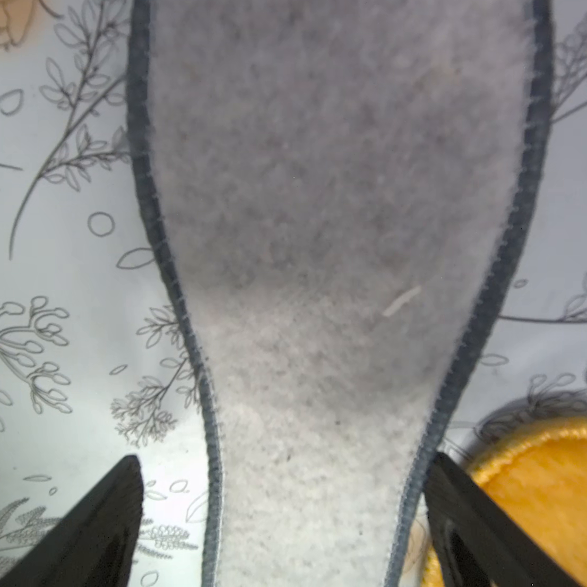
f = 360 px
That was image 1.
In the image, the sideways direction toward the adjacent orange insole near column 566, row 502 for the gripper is right.
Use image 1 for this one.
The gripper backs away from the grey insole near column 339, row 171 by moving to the left.
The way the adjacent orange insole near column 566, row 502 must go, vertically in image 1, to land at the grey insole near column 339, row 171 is up.
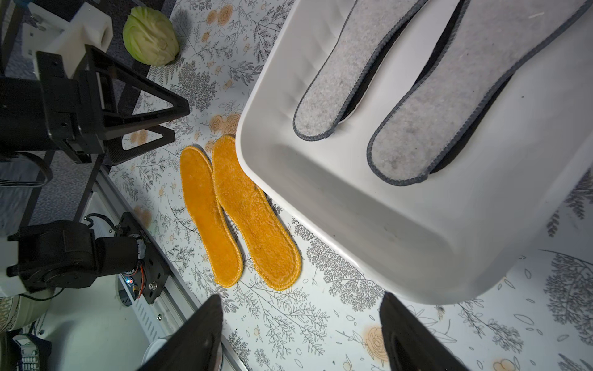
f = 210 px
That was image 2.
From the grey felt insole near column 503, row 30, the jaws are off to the left as seen in the photo.
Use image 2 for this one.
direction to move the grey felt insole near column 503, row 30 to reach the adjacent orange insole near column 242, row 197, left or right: left
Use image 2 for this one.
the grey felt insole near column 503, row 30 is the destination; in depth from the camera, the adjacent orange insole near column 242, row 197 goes closer
